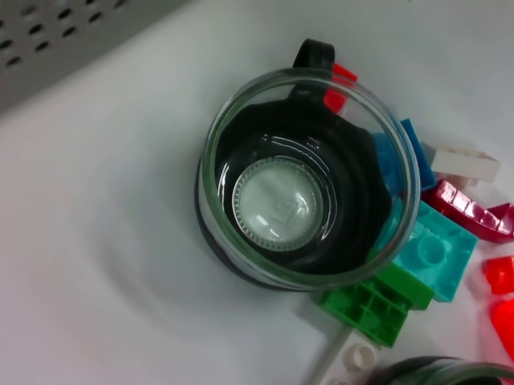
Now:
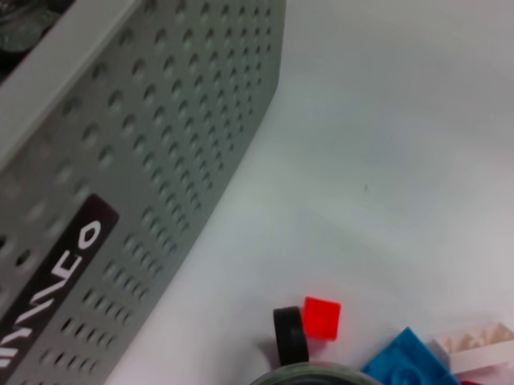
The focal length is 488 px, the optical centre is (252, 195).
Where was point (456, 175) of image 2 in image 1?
[490, 23]
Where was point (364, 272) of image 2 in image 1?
[382, 68]
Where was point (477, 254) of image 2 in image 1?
[482, 94]
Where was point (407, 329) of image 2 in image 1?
[408, 119]
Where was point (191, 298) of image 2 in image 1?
[213, 23]
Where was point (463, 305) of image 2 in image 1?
[455, 129]
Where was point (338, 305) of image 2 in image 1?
[355, 77]
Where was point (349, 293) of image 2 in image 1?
[362, 81]
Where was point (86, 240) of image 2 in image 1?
out of view
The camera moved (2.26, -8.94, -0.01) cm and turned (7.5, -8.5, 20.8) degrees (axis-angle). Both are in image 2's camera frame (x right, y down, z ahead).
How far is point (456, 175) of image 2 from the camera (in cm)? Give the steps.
In image 1: (490, 23)
Lens distortion: small
Without the rotation = (490, 23) rotated by (-7.5, 8.5, -20.8) degrees = (501, -6)
Parallax in y = -6 - 175 = -181 px
Pixels from centre = -6 - 195 = -201 px
Depth = (focal length × move down - pixels from centre × move ahead) / parallax = (488 × (-8.94) - (-201) × (-0.01)) / (-181) = (-4362.72 - 2.01) / (-181) = -4364.73 / (-181) = 24.1 cm
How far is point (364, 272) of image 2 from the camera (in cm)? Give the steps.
In image 1: (382, 68)
Lens distortion: small
Without the rotation = (382, 68) rotated by (-7.5, 8.5, -20.8) degrees = (412, 78)
Parallax in y = 78 - 272 = -194 px
Pixels from centre = 78 - 195 = -117 px
Depth = (focal length × move down - pixels from centre × move ahead) / parallax = (488 × (-8.94) - (-117) × (-0.01)) / (-194) = (-4362.72 - 1.17) / (-194) = -4363.89 / (-194) = 22.5 cm
